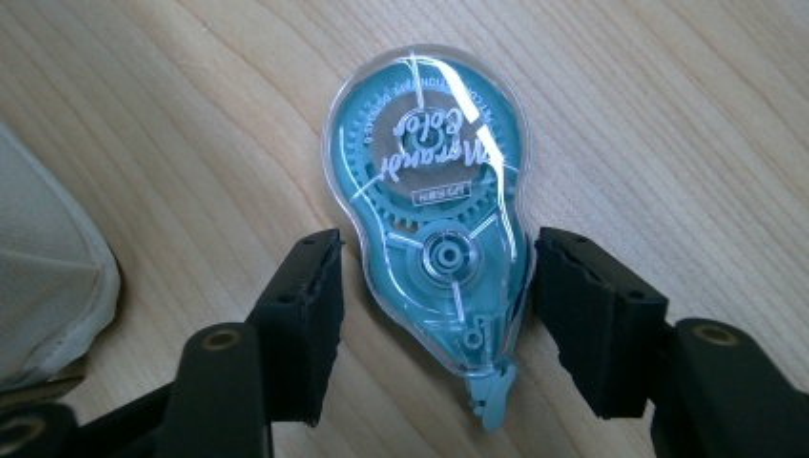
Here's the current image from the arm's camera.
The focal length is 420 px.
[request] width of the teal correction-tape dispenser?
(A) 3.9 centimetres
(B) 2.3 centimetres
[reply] A
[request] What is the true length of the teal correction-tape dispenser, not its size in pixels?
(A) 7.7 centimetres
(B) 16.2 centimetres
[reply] A
